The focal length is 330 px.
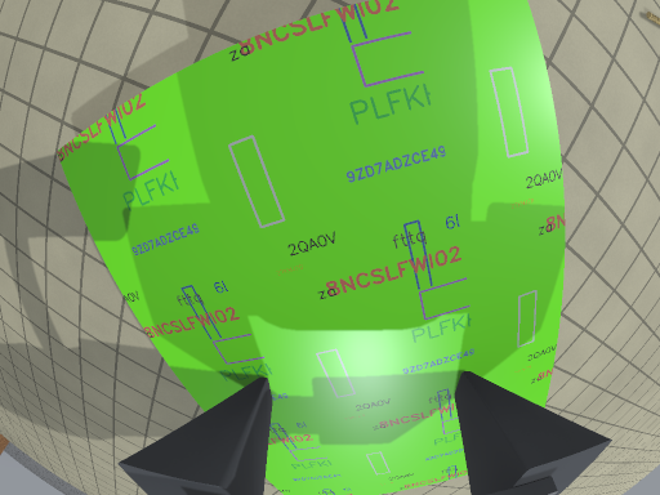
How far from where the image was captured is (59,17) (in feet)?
0.221

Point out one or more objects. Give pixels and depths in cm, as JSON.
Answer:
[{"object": "book", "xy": [343, 230], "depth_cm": 8.6}]

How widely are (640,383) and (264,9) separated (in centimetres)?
28.4

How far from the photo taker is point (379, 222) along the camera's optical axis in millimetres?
85

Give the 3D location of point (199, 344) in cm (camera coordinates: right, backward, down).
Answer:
(-4.5, -10.3, 3.4)

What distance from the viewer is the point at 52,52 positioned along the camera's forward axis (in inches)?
2.86

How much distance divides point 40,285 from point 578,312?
24.5 centimetres

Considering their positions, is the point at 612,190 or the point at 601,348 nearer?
the point at 612,190

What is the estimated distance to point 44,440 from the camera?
188 mm

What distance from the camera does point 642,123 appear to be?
7.8 centimetres

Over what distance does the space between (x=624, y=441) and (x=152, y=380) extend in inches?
14.56

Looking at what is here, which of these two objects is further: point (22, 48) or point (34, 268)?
point (34, 268)

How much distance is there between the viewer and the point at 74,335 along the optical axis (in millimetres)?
123

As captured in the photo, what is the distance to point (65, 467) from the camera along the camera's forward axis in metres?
0.210

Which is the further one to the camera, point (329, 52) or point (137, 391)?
point (137, 391)

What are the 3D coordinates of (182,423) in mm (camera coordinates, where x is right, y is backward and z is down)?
(-78, -144, 93)

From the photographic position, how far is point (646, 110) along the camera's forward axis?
75 mm

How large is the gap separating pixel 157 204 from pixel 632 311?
0.206 metres
